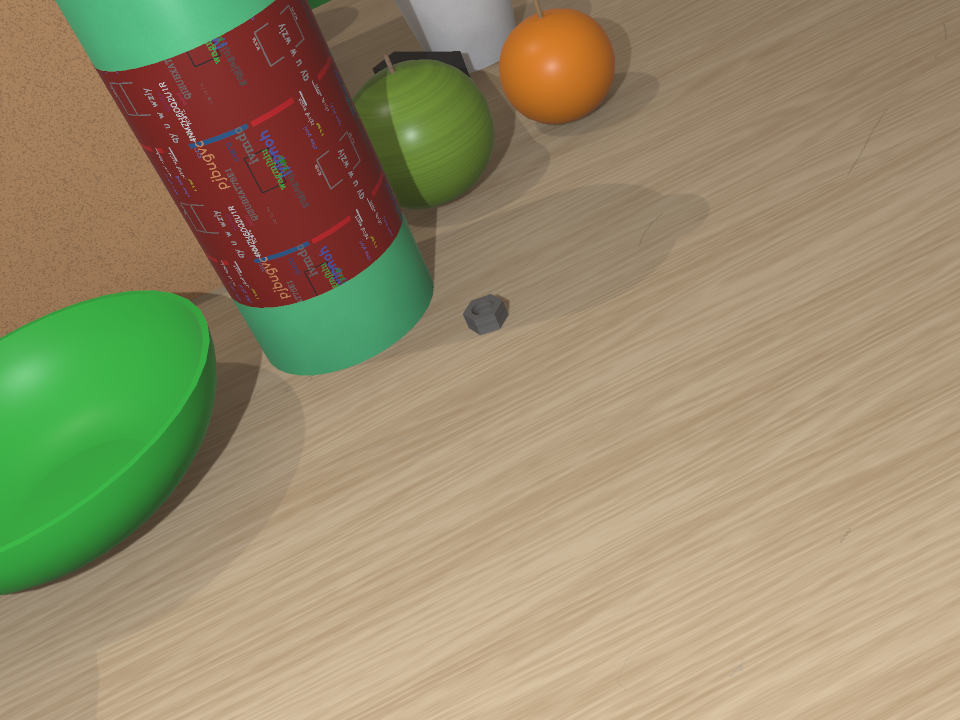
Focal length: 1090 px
What's the camera-distance offset of point (451, 103) beyond point (300, 643)? (in millimetres) Leave out the unit.
162

How far does the camera sit from the nut at pixel (485, 314)? (in millimetres) Leave out the unit.
470

How far away does point (545, 294) sit from the point where this was shot? (in millimetres) Leave out the unit.
482

Point (301, 215): less than 1000 millimetres from camera?
yes

What's the camera's distance to point (566, 274)? (in millimetres) Leave out the unit.
488

